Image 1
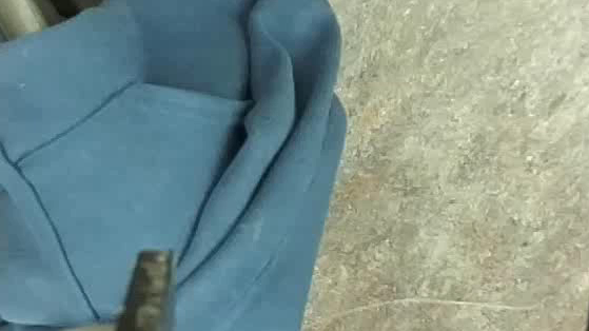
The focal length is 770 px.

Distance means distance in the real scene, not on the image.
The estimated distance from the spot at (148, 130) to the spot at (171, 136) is one centimetre.
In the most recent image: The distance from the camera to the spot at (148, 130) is thirty-four centimetres.
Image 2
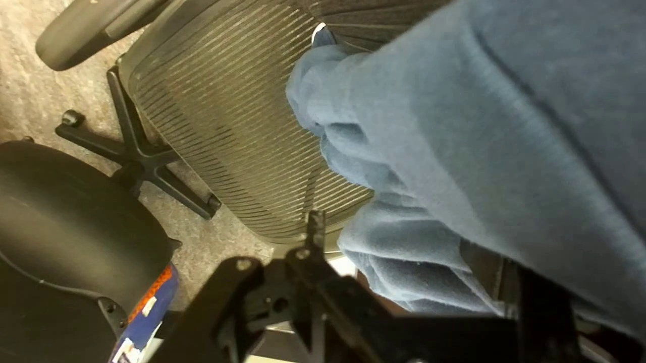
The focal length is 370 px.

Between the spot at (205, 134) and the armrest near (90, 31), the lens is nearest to the armrest near (90, 31).
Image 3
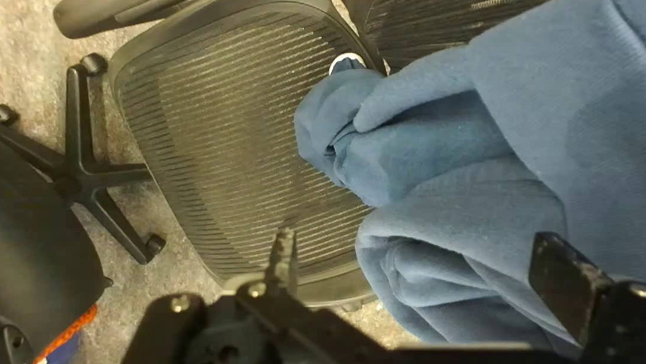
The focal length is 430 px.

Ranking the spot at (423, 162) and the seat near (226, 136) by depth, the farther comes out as the seat near (226, 136).
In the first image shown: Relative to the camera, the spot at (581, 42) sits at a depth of one hundred thirty-one centimetres.
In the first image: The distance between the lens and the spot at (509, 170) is one hundred forty-three centimetres.
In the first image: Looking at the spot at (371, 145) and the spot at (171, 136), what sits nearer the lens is the spot at (171, 136).
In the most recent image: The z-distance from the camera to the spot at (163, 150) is seventy-seven centimetres.
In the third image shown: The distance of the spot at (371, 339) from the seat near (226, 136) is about sixty-six centimetres.
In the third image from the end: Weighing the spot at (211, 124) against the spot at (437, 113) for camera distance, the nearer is the spot at (211, 124).
